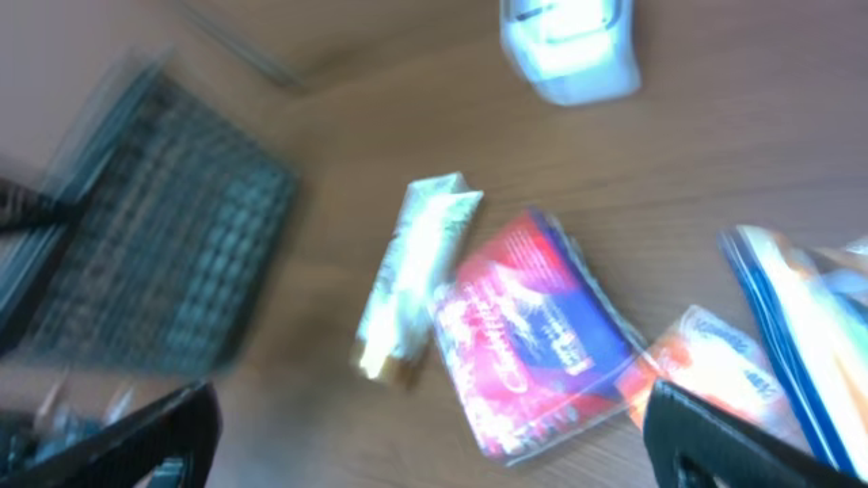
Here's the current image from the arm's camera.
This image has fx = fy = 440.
Taken left-right from the claw, the Pantene tube near (441, 202) is located 0.009 metres to the right.
In the gripper's forward direction, the gap from the tips to the Pantene tube near (441, 202) measures 0.361 metres.
